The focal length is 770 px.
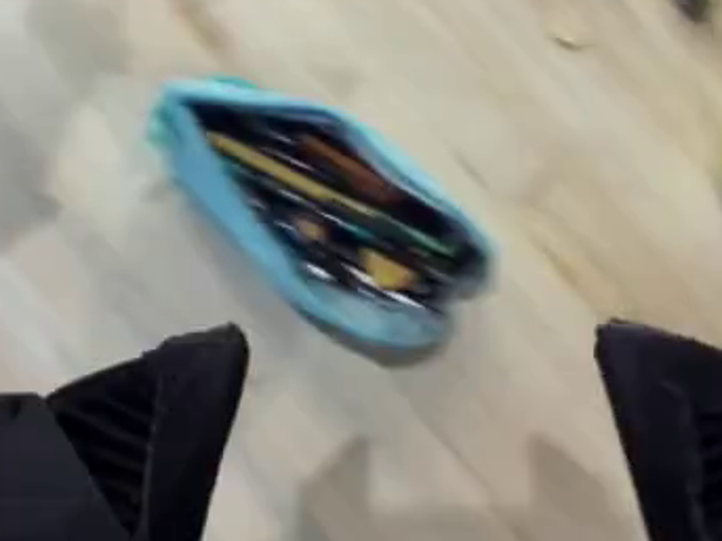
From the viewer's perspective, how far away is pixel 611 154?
0.542 m

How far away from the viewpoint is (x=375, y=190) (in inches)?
19.54

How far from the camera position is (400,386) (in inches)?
19.97

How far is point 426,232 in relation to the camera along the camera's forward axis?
1.636 feet

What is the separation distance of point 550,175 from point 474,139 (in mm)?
59

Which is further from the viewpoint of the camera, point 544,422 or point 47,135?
point 47,135

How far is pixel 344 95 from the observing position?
551 millimetres

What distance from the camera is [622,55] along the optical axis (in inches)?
21.99

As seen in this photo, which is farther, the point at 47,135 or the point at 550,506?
the point at 47,135

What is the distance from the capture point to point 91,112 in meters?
0.548

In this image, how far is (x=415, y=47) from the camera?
55.9 centimetres

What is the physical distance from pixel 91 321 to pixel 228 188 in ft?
0.465

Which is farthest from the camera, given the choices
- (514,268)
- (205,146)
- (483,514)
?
(514,268)

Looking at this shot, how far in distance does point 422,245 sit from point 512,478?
0.164 m

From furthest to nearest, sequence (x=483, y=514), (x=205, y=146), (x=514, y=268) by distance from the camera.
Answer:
(x=514, y=268) > (x=483, y=514) > (x=205, y=146)

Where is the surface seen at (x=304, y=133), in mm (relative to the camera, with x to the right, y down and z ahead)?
(-34, -84, 476)

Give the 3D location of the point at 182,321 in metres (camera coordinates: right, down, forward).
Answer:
(-0.117, 0.034, 0.518)

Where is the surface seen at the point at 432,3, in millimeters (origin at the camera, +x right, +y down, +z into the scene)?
(53, -196, 567)

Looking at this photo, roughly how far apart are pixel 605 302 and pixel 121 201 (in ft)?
1.104

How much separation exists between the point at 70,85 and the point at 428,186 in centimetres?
27.7

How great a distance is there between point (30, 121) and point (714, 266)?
484mm

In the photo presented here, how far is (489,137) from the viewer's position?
0.544 metres

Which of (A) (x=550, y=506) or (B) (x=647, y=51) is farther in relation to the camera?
(B) (x=647, y=51)
